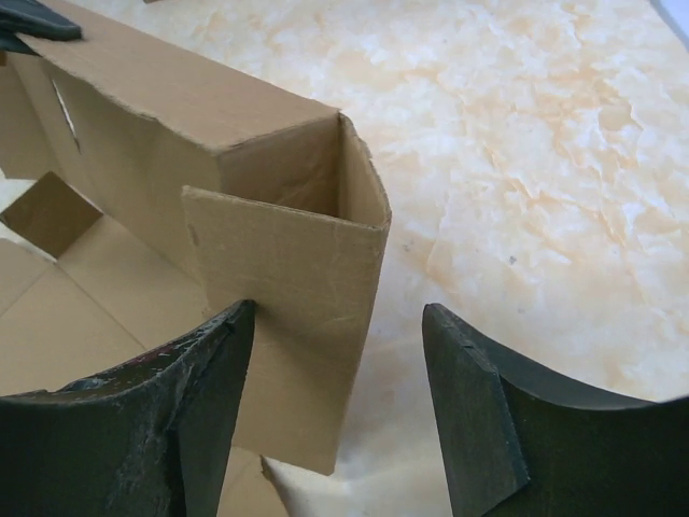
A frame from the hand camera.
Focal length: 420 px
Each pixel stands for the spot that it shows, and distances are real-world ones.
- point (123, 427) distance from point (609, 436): 0.07 metres
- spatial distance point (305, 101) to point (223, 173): 0.05 metres
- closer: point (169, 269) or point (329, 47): point (169, 269)
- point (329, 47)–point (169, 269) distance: 0.28 metres
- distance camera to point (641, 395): 0.24 metres
